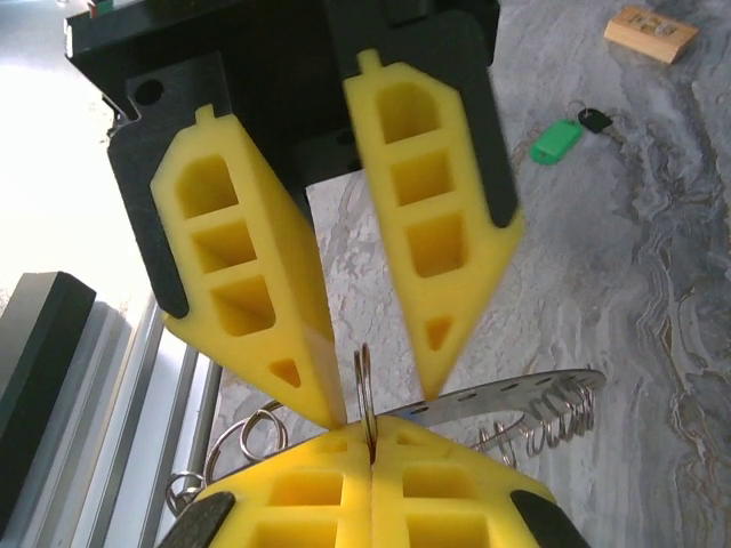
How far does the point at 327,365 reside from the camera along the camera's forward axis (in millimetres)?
93

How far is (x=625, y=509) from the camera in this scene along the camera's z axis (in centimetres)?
20.9

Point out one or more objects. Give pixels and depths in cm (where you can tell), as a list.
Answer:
- small split ring [366, 383]
- keyring [520, 396]
- small wooden block [649, 29]: 35.2 cm
- green-tagged key [556, 140]: 32.3 cm

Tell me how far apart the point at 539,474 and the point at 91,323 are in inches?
11.65

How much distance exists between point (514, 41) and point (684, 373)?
304 millimetres

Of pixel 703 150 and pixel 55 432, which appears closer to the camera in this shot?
pixel 55 432

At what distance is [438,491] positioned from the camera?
0.073 metres

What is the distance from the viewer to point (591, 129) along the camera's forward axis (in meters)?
0.326

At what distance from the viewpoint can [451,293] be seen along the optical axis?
0.080 meters

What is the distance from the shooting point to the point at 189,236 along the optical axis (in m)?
0.081

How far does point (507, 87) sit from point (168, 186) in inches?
13.70

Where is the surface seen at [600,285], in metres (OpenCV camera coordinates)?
(0.140, 0.007, 0.267)

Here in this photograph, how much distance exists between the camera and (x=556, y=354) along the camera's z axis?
9.85 inches

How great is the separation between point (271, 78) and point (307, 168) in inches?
1.46

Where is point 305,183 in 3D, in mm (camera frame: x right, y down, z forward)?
(-20, -29, 143)

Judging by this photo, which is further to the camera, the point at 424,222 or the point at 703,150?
the point at 703,150

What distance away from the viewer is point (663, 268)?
266 mm

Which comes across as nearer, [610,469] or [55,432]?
[610,469]
